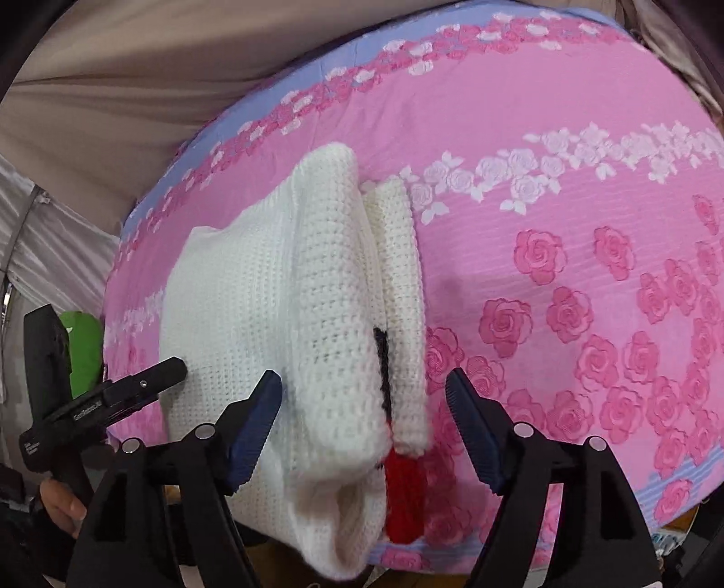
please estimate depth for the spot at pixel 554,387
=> 12.6 cm
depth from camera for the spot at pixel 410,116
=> 22.7 cm
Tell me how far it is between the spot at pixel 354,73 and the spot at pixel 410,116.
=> 17.0 cm
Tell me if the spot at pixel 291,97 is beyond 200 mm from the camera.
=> Yes
